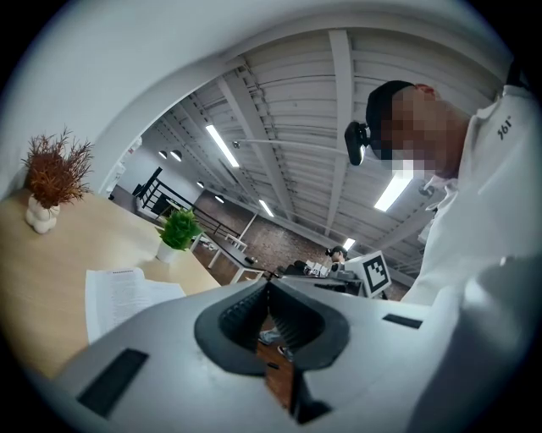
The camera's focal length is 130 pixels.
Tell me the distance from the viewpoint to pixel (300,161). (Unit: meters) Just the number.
2.533
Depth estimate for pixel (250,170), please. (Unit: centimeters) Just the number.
400.5
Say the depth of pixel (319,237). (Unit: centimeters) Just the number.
471.7
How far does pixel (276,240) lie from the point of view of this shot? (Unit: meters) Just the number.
4.761
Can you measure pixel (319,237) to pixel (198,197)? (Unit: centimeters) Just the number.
533.8
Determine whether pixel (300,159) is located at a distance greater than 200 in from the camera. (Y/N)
N
